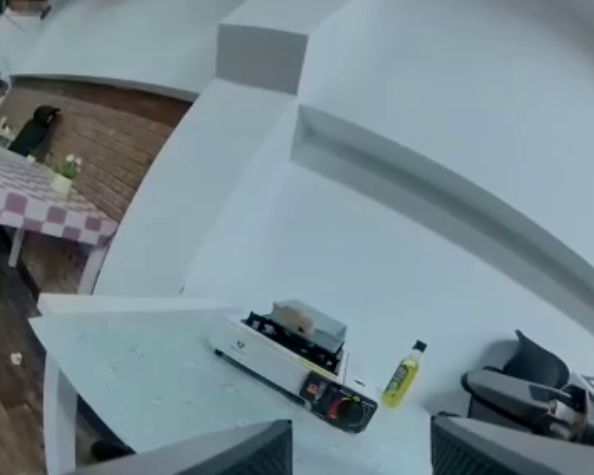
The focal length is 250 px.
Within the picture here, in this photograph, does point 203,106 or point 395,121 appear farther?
point 203,106

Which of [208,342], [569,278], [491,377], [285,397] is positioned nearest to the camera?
[491,377]

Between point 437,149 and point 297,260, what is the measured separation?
23.11 inches

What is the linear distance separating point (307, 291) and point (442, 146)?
2.135ft

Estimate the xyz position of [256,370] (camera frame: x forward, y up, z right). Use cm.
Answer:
(41.2, -22.8, -8.0)

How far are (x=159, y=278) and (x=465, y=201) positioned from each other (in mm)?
1044

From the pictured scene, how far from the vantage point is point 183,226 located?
2.726 ft

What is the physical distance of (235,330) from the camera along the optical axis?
1.443ft

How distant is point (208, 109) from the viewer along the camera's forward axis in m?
0.940

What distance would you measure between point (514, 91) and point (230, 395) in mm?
1254

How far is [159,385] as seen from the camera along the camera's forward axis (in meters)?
0.297

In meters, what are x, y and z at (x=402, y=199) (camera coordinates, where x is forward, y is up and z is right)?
(0.849, 0.144, 0.361)

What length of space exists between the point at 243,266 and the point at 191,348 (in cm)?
51.7

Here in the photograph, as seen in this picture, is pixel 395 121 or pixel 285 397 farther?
pixel 395 121

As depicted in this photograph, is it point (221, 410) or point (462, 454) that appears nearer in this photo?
point (462, 454)

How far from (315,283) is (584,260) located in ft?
3.054

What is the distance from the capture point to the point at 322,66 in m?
0.857

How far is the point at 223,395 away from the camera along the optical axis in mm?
335

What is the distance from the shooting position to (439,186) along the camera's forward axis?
787mm

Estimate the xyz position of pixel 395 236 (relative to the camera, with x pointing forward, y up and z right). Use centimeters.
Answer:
(82.2, 1.2, 33.1)

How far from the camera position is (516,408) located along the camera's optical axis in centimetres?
11.1

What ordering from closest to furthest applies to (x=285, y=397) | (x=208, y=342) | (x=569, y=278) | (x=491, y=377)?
1. (x=491, y=377)
2. (x=285, y=397)
3. (x=208, y=342)
4. (x=569, y=278)

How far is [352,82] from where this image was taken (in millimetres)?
850
